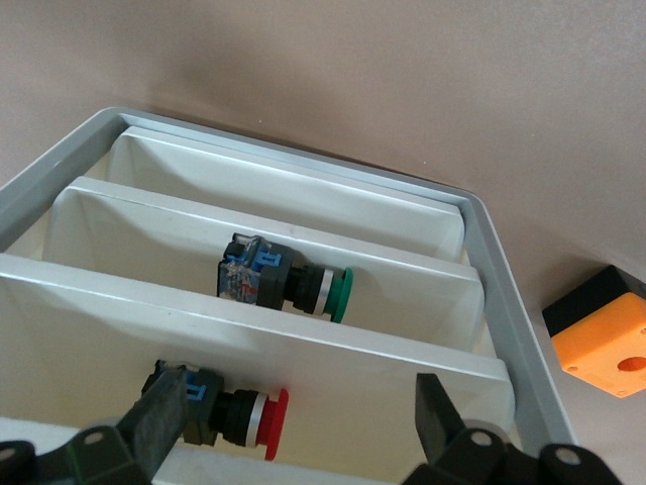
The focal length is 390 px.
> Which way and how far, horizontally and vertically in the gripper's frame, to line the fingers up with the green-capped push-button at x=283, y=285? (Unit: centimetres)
1.5 centimetres to the left; 3.4 centimetres up
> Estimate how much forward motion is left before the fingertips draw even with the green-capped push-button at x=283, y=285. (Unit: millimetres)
Roughly 65 millimetres
